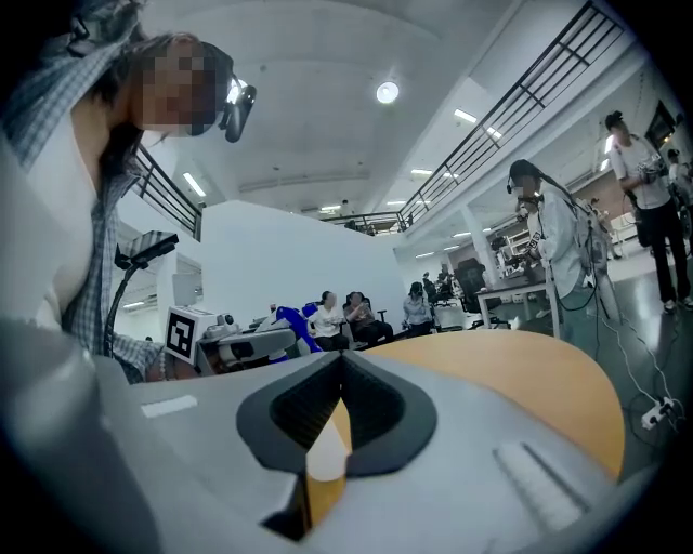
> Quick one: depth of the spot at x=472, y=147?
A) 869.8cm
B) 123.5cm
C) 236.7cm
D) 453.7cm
C
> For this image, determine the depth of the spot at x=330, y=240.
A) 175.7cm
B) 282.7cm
B
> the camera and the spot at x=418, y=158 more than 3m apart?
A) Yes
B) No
A
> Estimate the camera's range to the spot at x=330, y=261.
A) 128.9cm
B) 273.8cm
B
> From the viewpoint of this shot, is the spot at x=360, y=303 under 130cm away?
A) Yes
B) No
B
